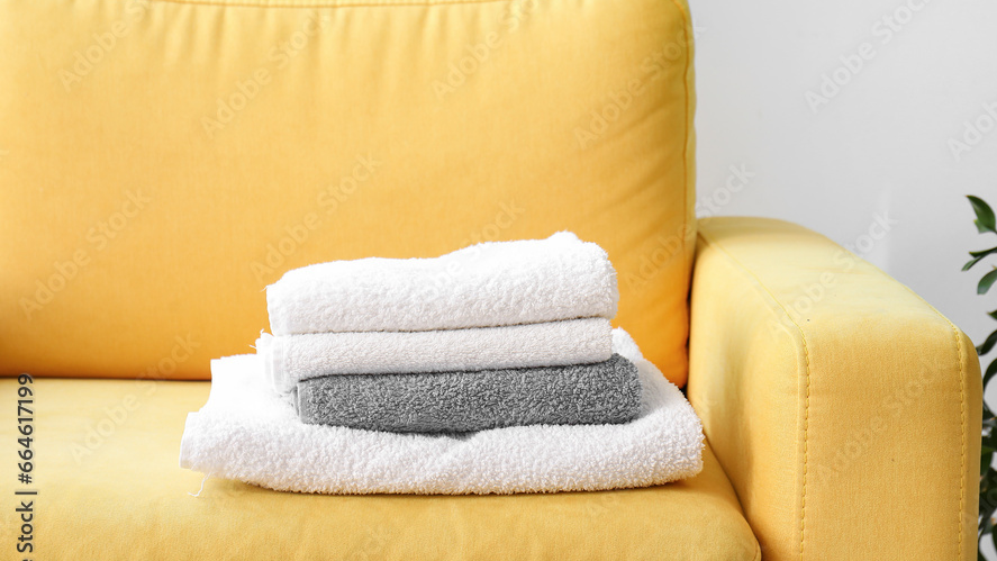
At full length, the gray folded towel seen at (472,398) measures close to 0.244 m.
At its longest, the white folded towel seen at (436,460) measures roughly 0.364 m.
